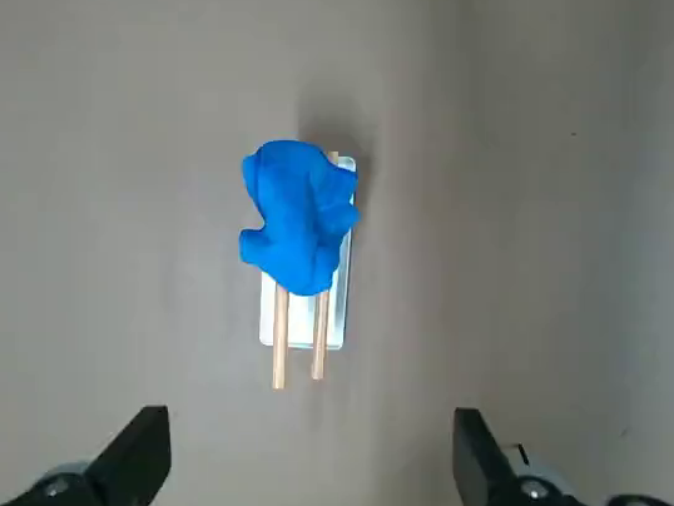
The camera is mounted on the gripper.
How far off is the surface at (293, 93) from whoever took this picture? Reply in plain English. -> In camera coordinates, the surface at (293, 93) has a depth of 22.9 inches.
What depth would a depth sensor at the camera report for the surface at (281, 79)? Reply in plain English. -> The distance between the lens and the surface at (281, 79) is 22.8 inches.
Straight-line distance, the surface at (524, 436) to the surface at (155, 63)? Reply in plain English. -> Measured point to point, the surface at (524, 436) and the surface at (155, 63) are 25.9 inches apart.
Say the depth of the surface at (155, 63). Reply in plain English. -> The surface at (155, 63) is at a depth of 22.8 inches.
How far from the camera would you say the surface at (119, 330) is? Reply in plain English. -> The distance between the lens and the surface at (119, 330) is 24.5 inches.
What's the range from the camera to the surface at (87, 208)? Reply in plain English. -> The range from the camera to the surface at (87, 208) is 23.7 inches.
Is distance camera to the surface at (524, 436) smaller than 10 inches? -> Nope
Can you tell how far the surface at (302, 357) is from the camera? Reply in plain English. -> The distance between the lens and the surface at (302, 357) is 24.5 inches.
